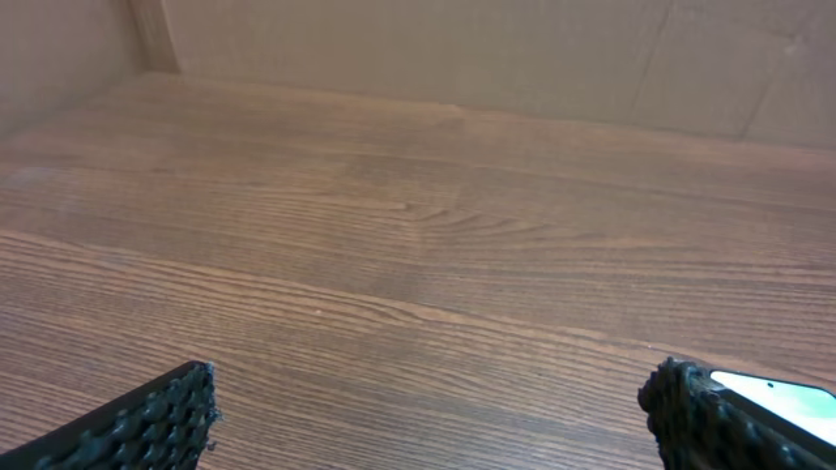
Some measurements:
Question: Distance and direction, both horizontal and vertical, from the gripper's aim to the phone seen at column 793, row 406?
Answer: 22.3 cm right and 12.9 cm down

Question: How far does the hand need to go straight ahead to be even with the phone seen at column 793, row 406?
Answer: approx. 10.9 cm

